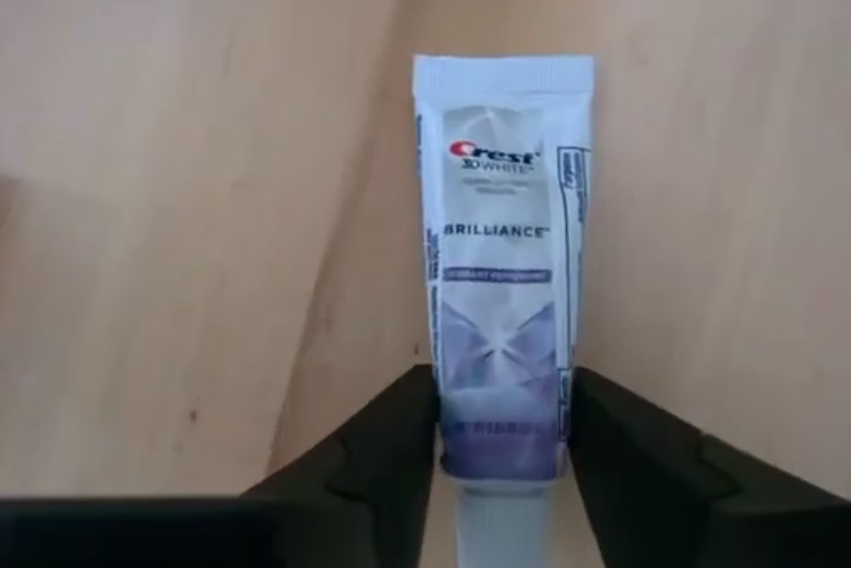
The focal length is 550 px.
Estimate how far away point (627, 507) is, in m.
0.077
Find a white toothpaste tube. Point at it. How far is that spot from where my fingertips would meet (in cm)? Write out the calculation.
Where the fingertips would meet: pixel (504, 395), depth ≈ 11.0 cm
White toothpaste tube: pixel (504, 259), depth ≈ 9.3 cm
Forward = object depth - fingertip depth = 9.3 - 11.0 = -1.7 cm
Right of the fingertips ≈ -0.2 cm
Down from the fingertips ≈ -2.6 cm
Total distance = sqrt(forward^2 + right^2 + down^2) = sqrt((-1.7)^2 + (-0.2)^2 + (-2.6)^2) = 3.1 cm
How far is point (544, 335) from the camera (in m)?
0.093
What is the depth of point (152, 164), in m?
0.117
